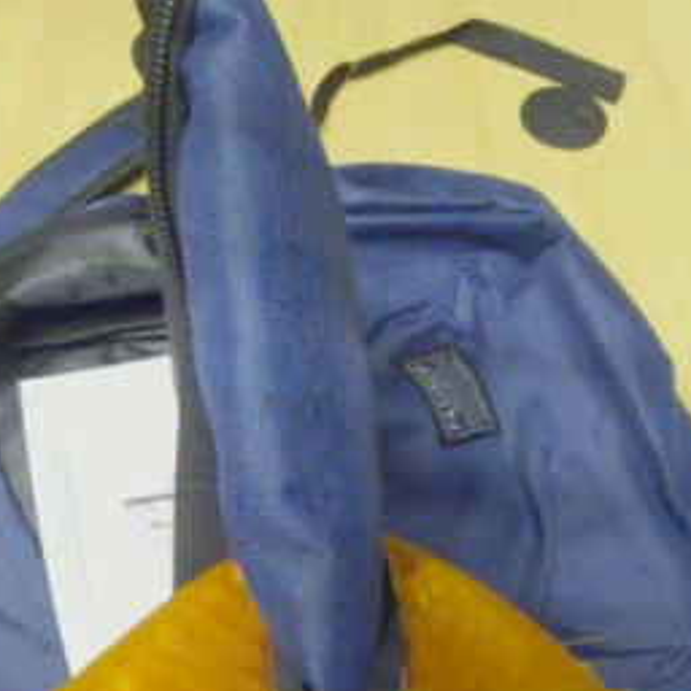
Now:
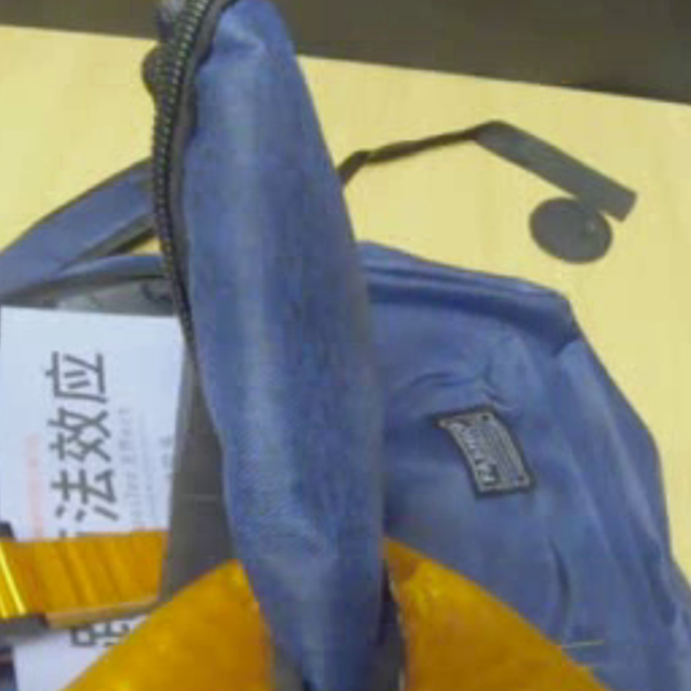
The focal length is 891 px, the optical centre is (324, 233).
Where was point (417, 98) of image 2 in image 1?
[393, 8]
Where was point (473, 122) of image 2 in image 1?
[451, 23]
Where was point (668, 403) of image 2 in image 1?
[688, 287]
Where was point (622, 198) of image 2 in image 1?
[611, 81]
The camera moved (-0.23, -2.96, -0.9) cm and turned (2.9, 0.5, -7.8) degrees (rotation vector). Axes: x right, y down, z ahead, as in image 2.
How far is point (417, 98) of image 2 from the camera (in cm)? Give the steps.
Match in image 1: (393, 8)
Lens distortion: too large to triangulate
Depth ≈ 62.4 cm
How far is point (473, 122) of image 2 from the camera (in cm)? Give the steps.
Match in image 1: (451, 23)
Lens distortion: too large to triangulate
Depth ≈ 61.2 cm
